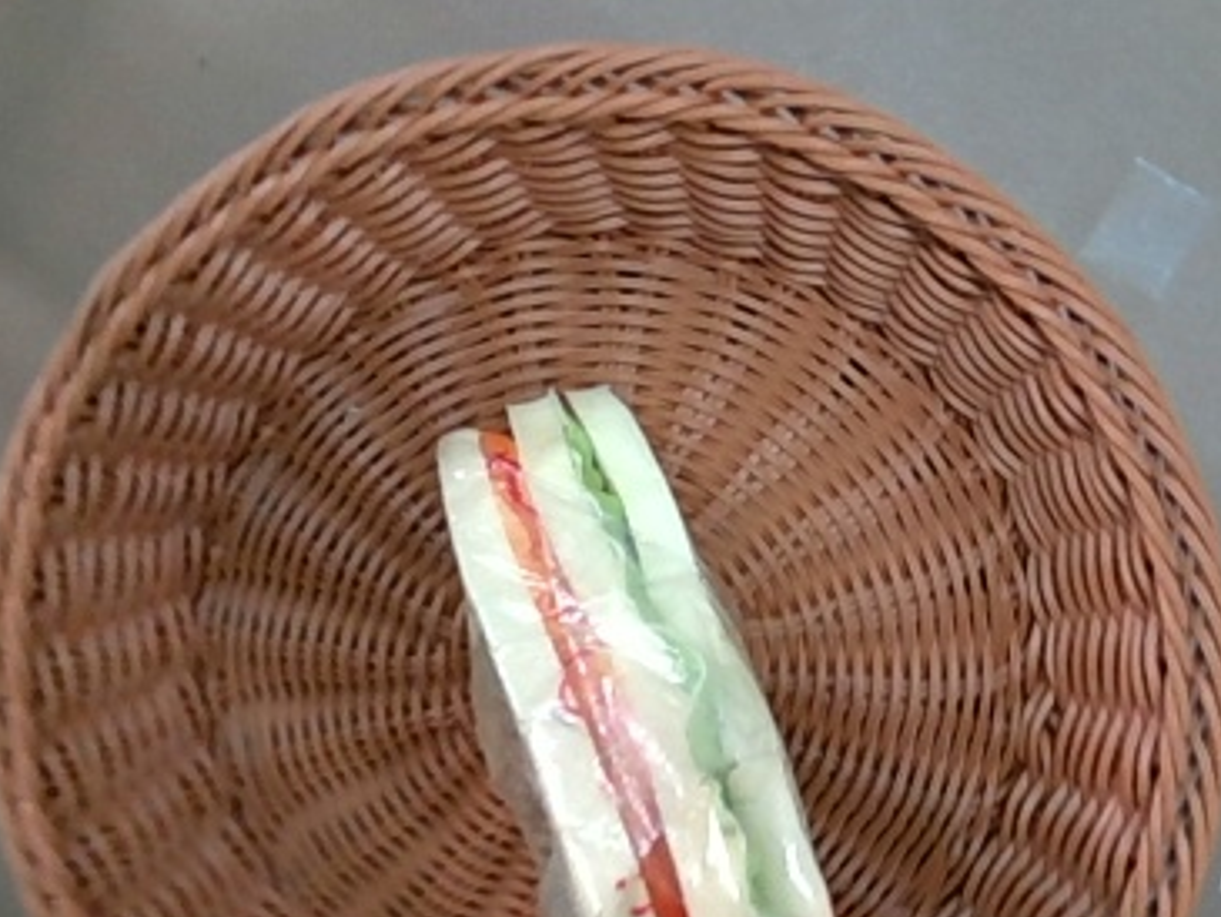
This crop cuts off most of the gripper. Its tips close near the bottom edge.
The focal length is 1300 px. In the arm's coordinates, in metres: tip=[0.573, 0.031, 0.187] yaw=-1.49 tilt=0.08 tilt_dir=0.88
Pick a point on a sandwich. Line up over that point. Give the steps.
Sandwich: pixel (623, 714)
Spot straight below the gripper: (639, 710)
Offset right in the image: about -0.003 m
Offset up in the image: about -0.002 m
Image right, in the arm's axes = (cos(yaw), sin(yaw)) = (cos(-1.49), sin(-1.49)) = (0.081, -0.997)
Image up, in the arm's axes = (-sin(yaw), cos(yaw)) = (0.997, 0.081)
Move = offset right * image right + offset up * image up = -0.003 * (0.081, -0.997) + (-0.002) * (0.997, 0.081) = (-0.002, 0.003) m
Goal = tip + move = (0.573, 0.031) + (-0.002, 0.003) = (0.571, 0.034) m
Length of the move = sqrt((-0.002)^2 + 0.003^2) = 0.004 m
Already lined up (within 0.02 m)? 0.004 < 0.02, so yes
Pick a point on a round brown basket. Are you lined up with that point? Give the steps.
Round brown basket: pixel (316, 681)
Spot straight below the gripper: (639, 710)
Offset right in the image: about -0.094 m
Offset up in the image: about -0.016 m, ignoring height (the point only appears above the landing spot because of the viewpoint)
Image right, in the arm's axes = (cos(yaw), sin(yaw)) = (cos(-1.49), sin(-1.49)) = (0.081, -0.997)
Image up, in the arm's axes = (-sin(yaw), cos(yaw)) = (0.997, 0.081)
Move = offset right * image right + offset up * image up = -0.094 * (0.081, -0.997) + (-0.016) * (0.997, 0.081) = (-0.024, 0.092) m
Goal = tip + move = (0.573, 0.031) + (-0.024, 0.092) = (0.549, 0.123) m
Length of the move = sqrt((-0.024)^2 + 0.092^2) = 0.095 m
Lined up (within 0.02 m)? 0.095 >= 0.02, so no
